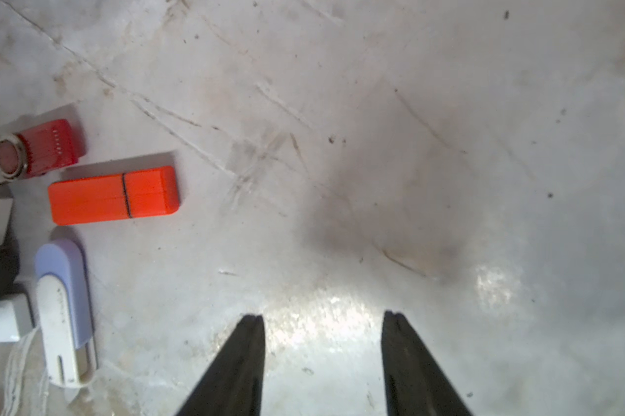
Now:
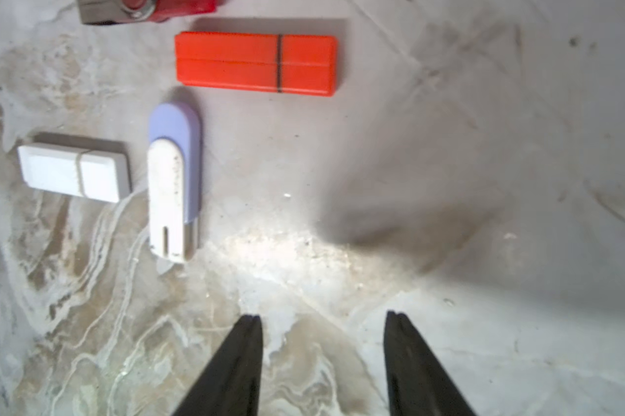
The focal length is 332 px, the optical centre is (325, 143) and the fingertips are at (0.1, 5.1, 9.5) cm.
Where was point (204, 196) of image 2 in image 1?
[95, 317]
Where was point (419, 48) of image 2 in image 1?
[232, 163]
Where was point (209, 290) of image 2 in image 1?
[113, 409]
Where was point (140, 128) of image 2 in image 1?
[35, 266]
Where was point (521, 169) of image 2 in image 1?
[326, 242]
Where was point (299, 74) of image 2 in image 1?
[143, 201]
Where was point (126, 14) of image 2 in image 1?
[5, 177]
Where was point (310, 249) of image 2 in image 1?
[189, 347]
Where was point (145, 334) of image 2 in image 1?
out of view
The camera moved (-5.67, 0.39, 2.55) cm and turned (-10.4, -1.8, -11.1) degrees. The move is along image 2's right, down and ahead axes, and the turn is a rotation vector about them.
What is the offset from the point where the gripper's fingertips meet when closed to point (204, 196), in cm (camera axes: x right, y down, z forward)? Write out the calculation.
Same point in image 1: (95, 317)
Lens distortion: small
Without the rotation = (95, 317) rotated by (10.4, 1.8, 11.1) degrees = (102, 202)
Parallax in x = 102 − 204 = -102 px
Pixels from centre = 102 − 325 = -223 px
Depth = (focal length × move right − pixels from centre × move ahead) ÷ parallax = (332 × (-5.67) − (-223) × 2.55) ÷ (-102) = (-1882.44 − (-568.65)) ÷ (-102) = -1313.79 ÷ (-102) = 12.9 cm
Right of the camera = (x − centre x) × depth ÷ focal length = (204 − 325) × 12.9 ÷ 332 = -4.7 cm
Down from the camera = (y − centre y) × depth ÷ focal length = (196 − 143) × 12.9 ÷ 332 = 2.1 cm
Offset = (right, down, depth) − fingertips = (-4.7, 2.1, 12.9) − (0.1, 5.1, 9.5) = (-4.8, -3.0, 3.4) cm
Between the fingers? no
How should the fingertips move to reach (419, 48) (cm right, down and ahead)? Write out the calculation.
Same point in image 1: (232, 163)
Lens distortion: small
Without the rotation = (232, 163) rotated by (10.4, 1.8, 11.1) degrees = (246, 86)
Parallax in x = 246 − 419 = -173 px
Pixels from centre = 246 − 325 = -79 px
Depth = (focal length × move right − pixels from centre × move ahead) ÷ parallax = (332 × (-5.67) − (-79) × 2.55) ÷ (-173) = (-1882.44 − (-201.45)) ÷ (-173) = -1680.99 ÷ (-173) = 9.7 cm
Right of the camera ≈ 2.8 cm
Down from the camera ≈ -2.6 cm
Offset = (right, down, depth) − fingertips = (2.8, -2.6, 9.7) − (0.1, 5.1, 9.5) = (2.7, -7.7, 0.2) cm
Between the fingers? no
